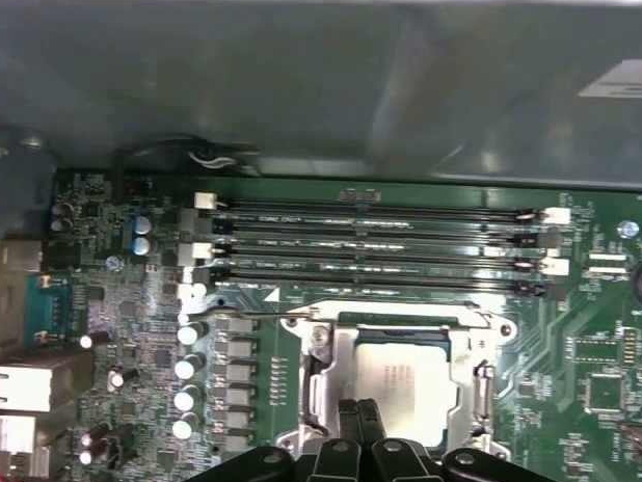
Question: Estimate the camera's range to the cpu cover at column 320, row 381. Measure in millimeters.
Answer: Its depth is about 175 mm.

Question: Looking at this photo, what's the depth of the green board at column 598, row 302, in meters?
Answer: The depth is 0.178 m.

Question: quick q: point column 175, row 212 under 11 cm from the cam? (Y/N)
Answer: N

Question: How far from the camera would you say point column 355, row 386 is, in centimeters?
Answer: Close to 17.4 cm.

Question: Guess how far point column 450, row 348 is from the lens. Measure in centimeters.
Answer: I'd say 17.3 cm.

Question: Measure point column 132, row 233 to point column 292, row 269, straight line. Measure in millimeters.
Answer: It comes to 73 mm.

